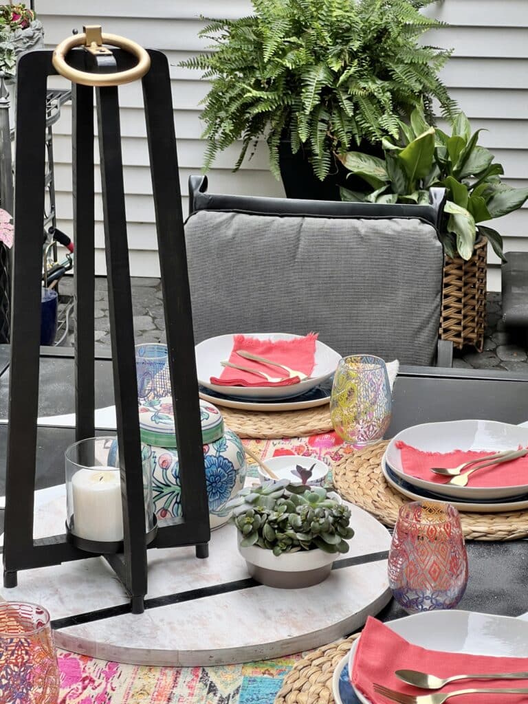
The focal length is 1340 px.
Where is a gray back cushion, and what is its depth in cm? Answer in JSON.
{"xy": [318, 280], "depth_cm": 254.0}
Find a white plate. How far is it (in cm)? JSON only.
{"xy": [224, 350], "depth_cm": 221.8}
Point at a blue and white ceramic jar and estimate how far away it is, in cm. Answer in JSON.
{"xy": [169, 467], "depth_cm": 162.1}
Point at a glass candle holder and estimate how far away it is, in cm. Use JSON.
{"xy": [98, 495], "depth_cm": 153.5}
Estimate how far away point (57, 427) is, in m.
1.97
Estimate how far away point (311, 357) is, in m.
2.17
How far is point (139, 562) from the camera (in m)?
1.52
